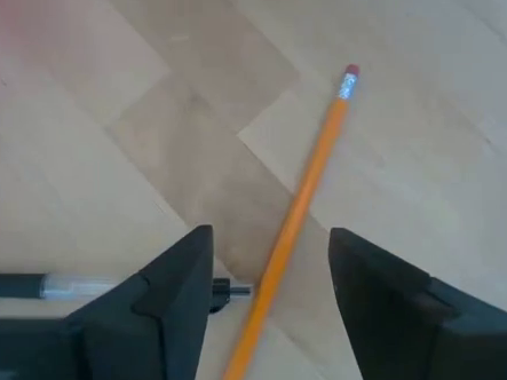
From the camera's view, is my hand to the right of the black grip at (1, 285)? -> yes
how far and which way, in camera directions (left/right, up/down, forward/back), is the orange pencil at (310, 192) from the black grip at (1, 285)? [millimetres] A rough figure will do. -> right: 141 millimetres, up: 42 millimetres and forward: 11 millimetres
